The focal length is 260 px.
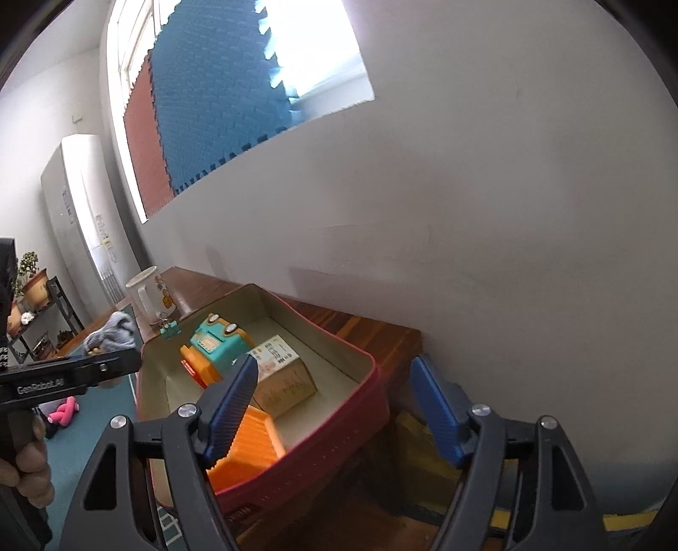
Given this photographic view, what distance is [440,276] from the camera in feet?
0.693

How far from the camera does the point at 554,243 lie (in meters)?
0.128

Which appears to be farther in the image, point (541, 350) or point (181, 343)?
point (181, 343)

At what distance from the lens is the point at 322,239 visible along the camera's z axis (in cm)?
28.4

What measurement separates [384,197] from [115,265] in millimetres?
1608

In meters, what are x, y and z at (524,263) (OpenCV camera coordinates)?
(0.140, -0.018, 0.152)

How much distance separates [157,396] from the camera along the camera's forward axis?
0.714 feet

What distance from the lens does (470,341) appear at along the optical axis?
0.717ft

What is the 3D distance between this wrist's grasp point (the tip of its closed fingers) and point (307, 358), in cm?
14.0

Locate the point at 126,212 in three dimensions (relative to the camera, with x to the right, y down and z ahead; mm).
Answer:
(-1303, -480, 1209)

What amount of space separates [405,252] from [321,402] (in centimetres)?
15.0

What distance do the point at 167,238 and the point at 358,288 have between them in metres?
0.823

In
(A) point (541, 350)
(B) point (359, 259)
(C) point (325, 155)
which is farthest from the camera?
(B) point (359, 259)

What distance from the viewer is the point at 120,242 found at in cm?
117.5

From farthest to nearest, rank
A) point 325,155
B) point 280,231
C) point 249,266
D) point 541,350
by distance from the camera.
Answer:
point 249,266, point 280,231, point 325,155, point 541,350

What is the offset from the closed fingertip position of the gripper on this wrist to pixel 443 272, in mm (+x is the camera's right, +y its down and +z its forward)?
(93, -50, 77)

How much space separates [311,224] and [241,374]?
0.215 metres

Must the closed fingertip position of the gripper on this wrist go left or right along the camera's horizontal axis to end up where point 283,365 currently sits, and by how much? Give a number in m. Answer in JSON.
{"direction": "left", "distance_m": 0.039}

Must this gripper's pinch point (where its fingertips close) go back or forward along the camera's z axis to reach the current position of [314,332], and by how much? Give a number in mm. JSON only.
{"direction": "forward", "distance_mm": 101}

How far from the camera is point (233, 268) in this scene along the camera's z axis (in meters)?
0.492

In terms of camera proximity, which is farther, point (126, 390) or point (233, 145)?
point (233, 145)

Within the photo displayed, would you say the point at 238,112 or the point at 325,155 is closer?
the point at 325,155

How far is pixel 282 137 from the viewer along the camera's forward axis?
24.1 centimetres

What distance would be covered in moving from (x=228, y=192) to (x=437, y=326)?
348 millimetres

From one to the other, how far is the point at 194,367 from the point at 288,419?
0.346 feet

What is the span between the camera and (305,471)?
0.128 meters

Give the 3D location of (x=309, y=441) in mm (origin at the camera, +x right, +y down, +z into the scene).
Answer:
(-12, 81, 121)
